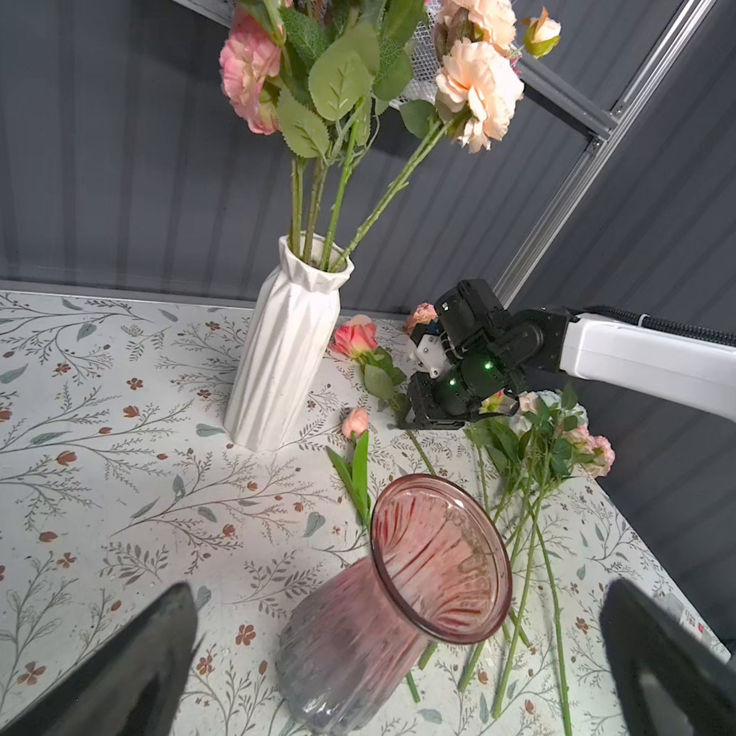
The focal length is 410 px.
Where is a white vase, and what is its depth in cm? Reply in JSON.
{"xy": [298, 305], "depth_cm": 38.2}
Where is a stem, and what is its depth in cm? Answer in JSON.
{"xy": [560, 652], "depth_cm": 48.9}
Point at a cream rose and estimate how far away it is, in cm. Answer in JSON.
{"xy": [478, 83], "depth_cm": 33.4}
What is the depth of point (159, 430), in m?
0.459
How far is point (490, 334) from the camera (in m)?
0.474
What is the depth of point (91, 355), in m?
0.483
